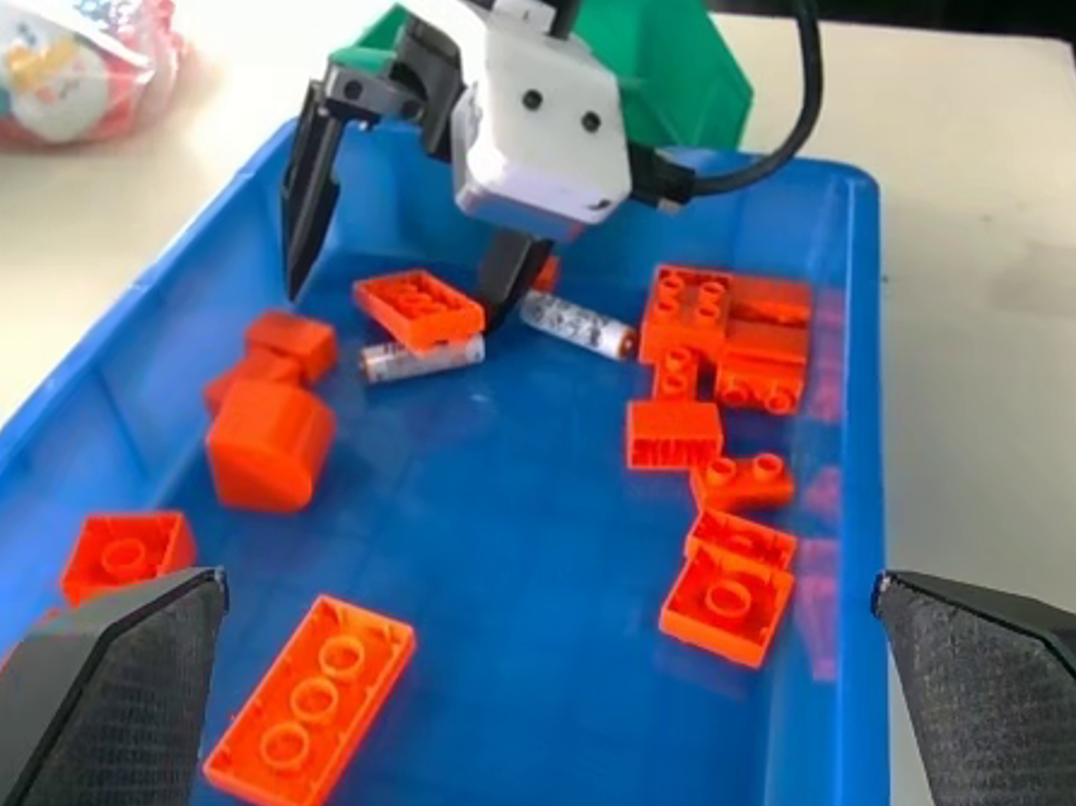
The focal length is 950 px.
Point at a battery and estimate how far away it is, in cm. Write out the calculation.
Position in the image: (592, 331)
Endpoints: (521, 303), (636, 348)
Size in the image = √((636 - 521)² + (348 - 303)²) = 123 px
True size ≈ 4.6 cm
Distance from the camera = focal length · true size / size in the image = 950 · 4.6 / 123 = 35.5 cm
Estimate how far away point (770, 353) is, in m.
0.320
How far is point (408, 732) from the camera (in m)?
0.242
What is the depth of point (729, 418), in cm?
31.8
